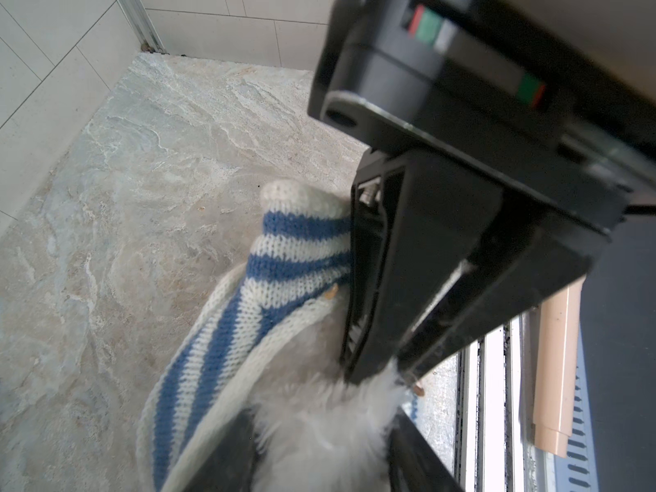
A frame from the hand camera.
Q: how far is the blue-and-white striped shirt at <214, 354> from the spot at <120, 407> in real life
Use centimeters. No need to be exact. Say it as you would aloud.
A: Thirty-five centimetres
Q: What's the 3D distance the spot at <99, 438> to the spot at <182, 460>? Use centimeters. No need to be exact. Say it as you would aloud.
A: Thirty-six centimetres
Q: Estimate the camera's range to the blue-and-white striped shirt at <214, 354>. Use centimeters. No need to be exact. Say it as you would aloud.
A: Nine centimetres
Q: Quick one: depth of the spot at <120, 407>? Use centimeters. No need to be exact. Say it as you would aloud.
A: Thirty-two centimetres
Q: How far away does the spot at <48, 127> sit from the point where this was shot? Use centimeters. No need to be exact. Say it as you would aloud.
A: Fifty centimetres
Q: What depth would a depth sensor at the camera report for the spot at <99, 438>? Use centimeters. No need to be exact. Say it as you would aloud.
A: Thirty-one centimetres
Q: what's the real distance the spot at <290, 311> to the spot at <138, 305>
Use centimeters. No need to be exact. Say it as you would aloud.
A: Thirty-eight centimetres
